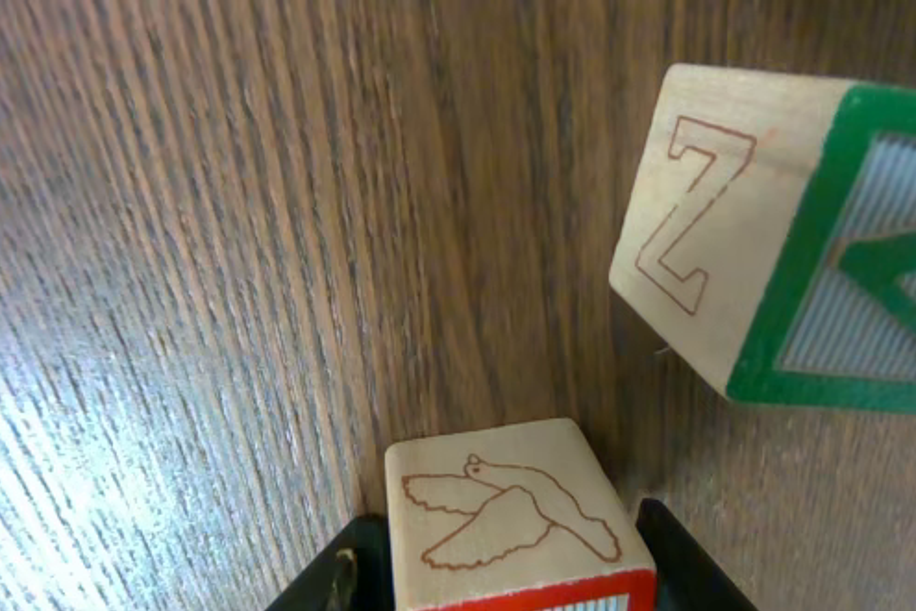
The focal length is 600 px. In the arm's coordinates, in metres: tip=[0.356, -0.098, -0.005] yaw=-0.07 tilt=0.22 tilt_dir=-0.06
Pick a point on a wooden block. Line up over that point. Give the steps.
Wooden block: at (520, 558)
Where the gripper would land: (476, 517)
Gap right in the image ≈ 0.000 m
Gap up in the image ≈ 0.018 m (measured parallel to the ground, though from here the point appears below the landing spot)
Image right, in the arm's axes = (cos(yaw), sin(yaw)) = (cos(-0.07), sin(-0.07)) = (0.998, -0.070)
Image up, in the arm's axes = (-sin(yaw), cos(yaw)) = (0.070, 0.998)
Move = gap right × image right + gap up × image up = 0.000 × (0.998, -0.070) + 0.018 × (0.070, 0.998) = (0.001, 0.018) m
New position = tip + move = (0.356, -0.098) + (0.001, 0.018) = (0.357, -0.080) m
Distance to move = √(0.001² + 0.018²) = 0.018 m
Lined up already (within 0.02 m)? 0.018 < 0.02, so yes
